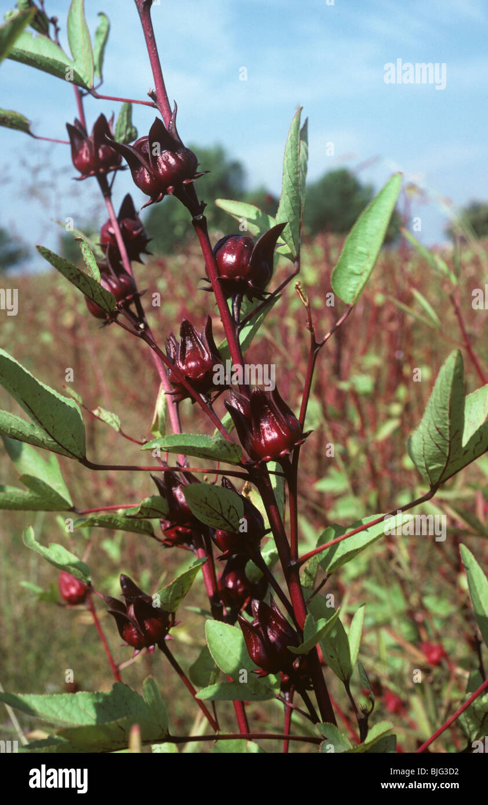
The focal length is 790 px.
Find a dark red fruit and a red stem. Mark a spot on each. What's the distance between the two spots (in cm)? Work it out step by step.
Dark red fruit: at (159, 161), depth ≈ 33.4 cm
Red stem: at (219, 295), depth ≈ 35.0 cm
Gap across the image ≈ 6.0 cm
Depth gap = 35.0 − 33.4 = 1.6 cm
Straight-line distance = √(gap across the image² + depth gap²) = √(6.0² + 1.6²) = 6.2 cm
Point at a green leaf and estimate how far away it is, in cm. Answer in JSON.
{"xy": [292, 186], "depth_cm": 36.7}
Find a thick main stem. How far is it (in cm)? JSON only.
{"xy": [297, 595], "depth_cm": 34.9}
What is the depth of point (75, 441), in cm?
33.9
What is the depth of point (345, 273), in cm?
36.4
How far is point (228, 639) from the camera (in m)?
0.368
